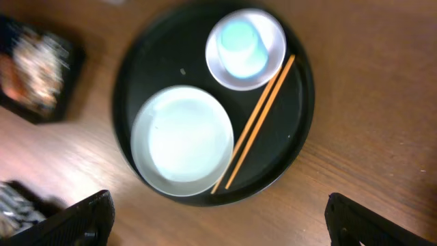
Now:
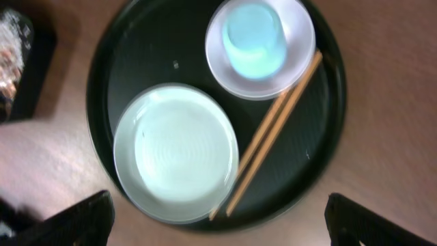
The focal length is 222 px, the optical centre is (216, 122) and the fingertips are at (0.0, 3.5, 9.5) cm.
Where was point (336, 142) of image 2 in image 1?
[309, 123]
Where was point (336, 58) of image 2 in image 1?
[304, 59]
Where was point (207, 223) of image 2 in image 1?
[209, 196]
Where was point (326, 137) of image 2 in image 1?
[302, 122]
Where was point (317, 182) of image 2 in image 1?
[296, 155]
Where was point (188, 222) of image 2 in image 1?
[194, 195]
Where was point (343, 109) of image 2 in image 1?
[313, 98]
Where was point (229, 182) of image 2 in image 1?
[226, 161]
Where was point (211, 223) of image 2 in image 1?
[212, 196]
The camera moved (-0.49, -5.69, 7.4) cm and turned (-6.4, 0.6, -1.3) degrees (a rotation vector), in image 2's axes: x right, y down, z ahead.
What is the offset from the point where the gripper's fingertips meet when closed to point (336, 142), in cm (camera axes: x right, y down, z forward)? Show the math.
Match in image 1: (309, 123)
Lens distortion: small
Corrected for the turn = (309, 123) rotated by (6.4, -0.6, 1.3) degrees = (307, 100)
Parallax in y = 100 − 142 = -42 px
Pixels from centre = 100 − 122 = -22 px
Depth = (focal length × move down − pixels from centre × move ahead) ÷ parallax = (222 × (-5.69) − (-22) × 7.4) ÷ (-42) = (-1263.18 − (-162.8)) ÷ (-42) = -1100.38 ÷ (-42) = 26.2 cm
Right of the camera = (x − centre x) × depth ÷ focal length = (336 − 216) × 26.2 ÷ 222 = 14.2 cm
Down from the camera = (y − centre y) × depth ÷ focal length = (142 − 122) × 26.2 ÷ 222 = 2.4 cm
From the fingertips = (right, down, depth) − fingertips = (14.2, 2.4, 26.2) − (0.0, 3.5, 9.5) = (14.2, -1.1, 16.7) cm
Between the fingers? no
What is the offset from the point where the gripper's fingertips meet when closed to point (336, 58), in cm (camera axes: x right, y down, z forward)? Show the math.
Match in image 1: (304, 59)
Lens distortion: small
Corrected for the turn = (304, 59) rotated by (6.4, -0.6, 1.3) degrees = (306, 34)
Parallax in x = 306 − 336 = -30 px
Pixels from centre = 306 − 216 = 90 px
Depth = (focal length × move right − pixels from centre × move ahead) ÷ parallax = (222 × (-0.49) − 90 × 7.4) ÷ (-30) = (-108.78 − 666) ÷ (-30) = -774.78 ÷ (-30) = 25.8 cm
Right of the camera ≈ 14.1 cm
Down from the camera ≈ -7.5 cm
From the fingertips = (right, down, depth) − fingertips = (14.1, -7.5, 25.8) − (0.0, 3.5, 9.5) = (14.1, -11.0, 16.3) cm
Between the fingers? no
